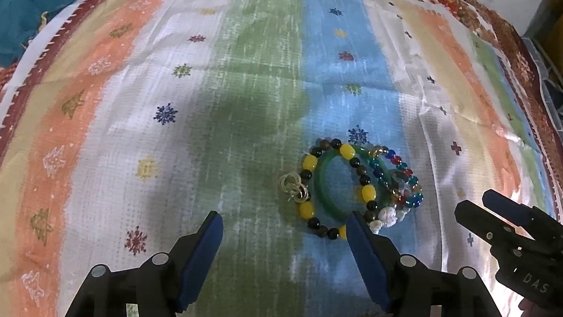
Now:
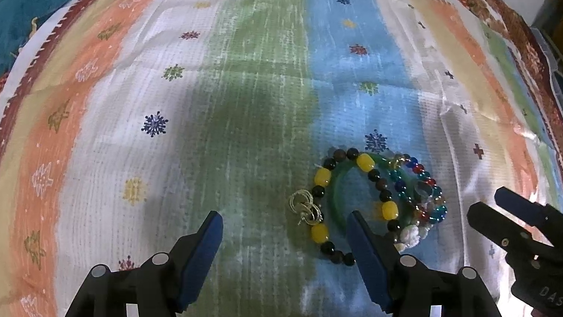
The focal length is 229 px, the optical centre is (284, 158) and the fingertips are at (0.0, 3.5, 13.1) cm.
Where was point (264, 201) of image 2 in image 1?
[259, 181]
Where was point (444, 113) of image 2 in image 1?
[423, 113]
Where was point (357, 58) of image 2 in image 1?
[345, 64]
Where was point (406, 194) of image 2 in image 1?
[384, 179]
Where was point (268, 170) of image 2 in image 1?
[264, 155]
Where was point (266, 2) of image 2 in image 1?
[265, 11]
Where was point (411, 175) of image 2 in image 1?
[389, 166]
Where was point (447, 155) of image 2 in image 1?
[424, 150]
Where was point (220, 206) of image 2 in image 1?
[222, 183]
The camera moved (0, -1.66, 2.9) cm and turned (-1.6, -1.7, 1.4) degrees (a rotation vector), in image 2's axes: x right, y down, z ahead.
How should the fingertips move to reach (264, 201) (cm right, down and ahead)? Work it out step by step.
Match in image 1: (259, 181)
Lens distortion: small
Without the rotation = (259, 181) rotated by (1.6, 1.7, -1.4) degrees = (266, 175)
Shift in y = 175 - 201 = -26 px
Pixels from centre = 175 - 158 = 17 px
Depth = (focal length * move down - pixels from centre * move ahead) / shift = (229 * (-1.66) - 17 * 2.9) / (-26) = (-380.14 - 49.3) / (-26) = -429.44 / (-26) = 16.5 cm
Right of the camera = (x - centre x) * depth / focal length = (264 - 284) * 16.5 / 229 = -1.4 cm
Down from the camera = (y - centre y) * depth / focal length = (201 - 158) * 16.5 / 229 = 3.1 cm
Offset = (right, down, depth) - fingertips = (-1.4, 3.1, 16.5) - (0.0, 3.5, 13.1) = (-1.4, -0.4, 3.4) cm
Between the fingers? no
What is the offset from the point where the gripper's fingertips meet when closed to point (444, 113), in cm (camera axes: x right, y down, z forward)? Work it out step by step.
Match in image 1: (423, 113)
Lens distortion: too large to triangulate
Estimated depth ≈ 20.8 cm
Right of the camera ≈ 18.1 cm
Down from the camera ≈ -5.0 cm
Offset = (right, down, depth) - fingertips = (18.1, -5.0, 20.8) - (0.0, 3.5, 13.1) = (18.1, -8.5, 7.7) cm
Between the fingers? no
